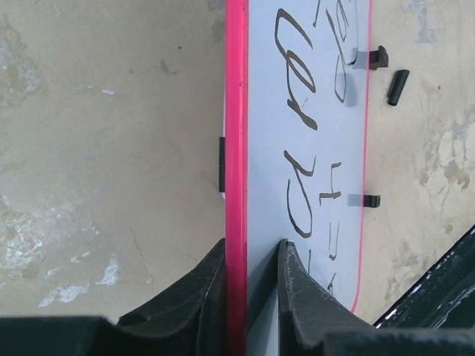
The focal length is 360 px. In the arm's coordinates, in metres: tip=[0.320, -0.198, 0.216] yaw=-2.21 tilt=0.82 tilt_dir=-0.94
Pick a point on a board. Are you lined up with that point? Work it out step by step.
Board: pixel (266, 195)
Spot straight below the gripper: (197, 199)
Error right in the image: about -0.002 m
Error up in the image: about 0.023 m
Image right, in the arm's axes = (cos(yaw), sin(yaw)) = (cos(-2.21), sin(-2.21)) = (-0.597, -0.803)
Image up, in the arm's axes = (-sin(yaw), cos(yaw)) = (0.803, -0.597)
Move = error right * image right + error up * image up = -0.002 * (-0.597, -0.803) + 0.023 * (0.803, -0.597) = (0.020, -0.012) m
Goal = tip + move = (0.320, -0.198) + (0.020, -0.012) = (0.340, -0.210) m
Distance to move = sqrt(0.020^2 + (-0.012)^2) = 0.023 m
Lined up (within 0.02 m)? 0.023 >= 0.02, so no
